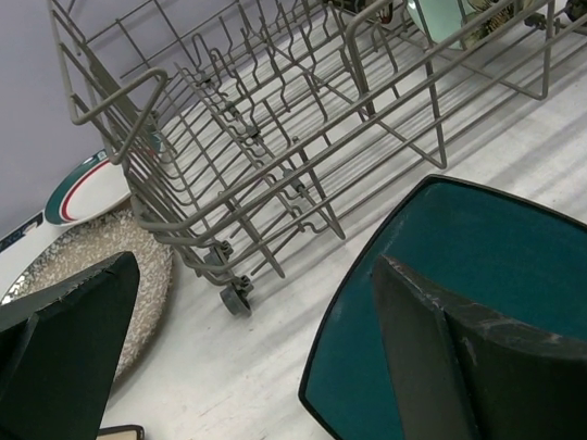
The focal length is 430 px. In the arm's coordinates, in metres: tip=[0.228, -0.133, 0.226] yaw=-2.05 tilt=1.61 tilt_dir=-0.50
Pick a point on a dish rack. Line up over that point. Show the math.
Dish rack: at (262, 118)
Where the gripper would land: (383, 434)
Offset right in the picture ≈ -0.086 m
Offset up in the picture ≈ 0.382 m
Picture right, in the arm's axes = (cos(yaw), sin(yaw)) = (cos(-2.05), sin(-2.05)) = (-0.461, -0.887)
Picture up, in the arm's axes = (-sin(yaw), cos(yaw)) = (0.887, -0.461)
Move = offset right × picture right + offset up × picture up = -0.086 × (-0.461, -0.887) + 0.382 × (0.887, -0.461) = (0.378, -0.100) m
New position = tip + move = (0.228, -0.133) + (0.378, -0.100) = (0.606, -0.233) m
Length of the move = √(0.378² + (-0.100)²) = 0.391 m
Lined up to begin with (within 0.02 m)? 0.391 ≥ 0.02, so no
